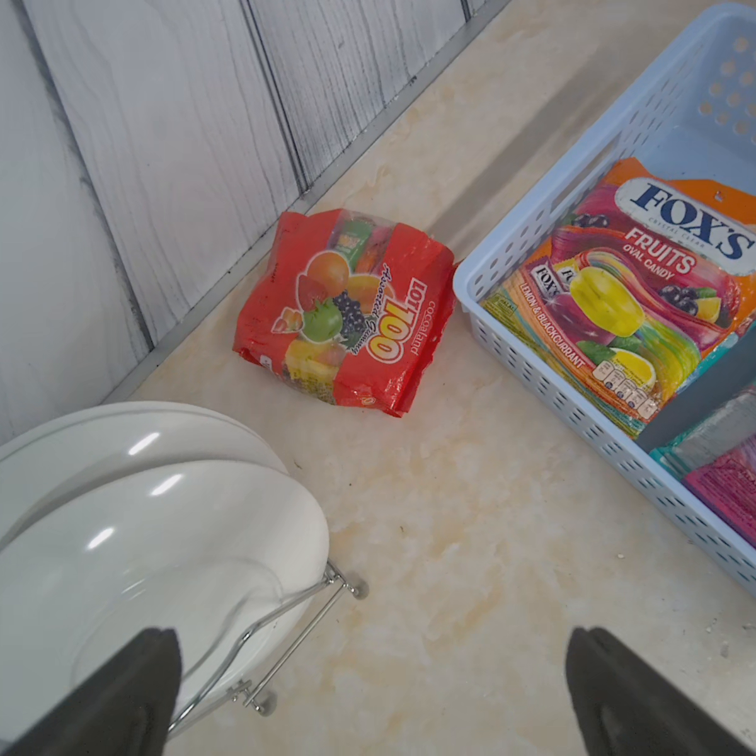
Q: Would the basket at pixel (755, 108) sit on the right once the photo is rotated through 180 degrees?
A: no
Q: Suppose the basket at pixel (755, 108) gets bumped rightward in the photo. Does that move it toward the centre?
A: no
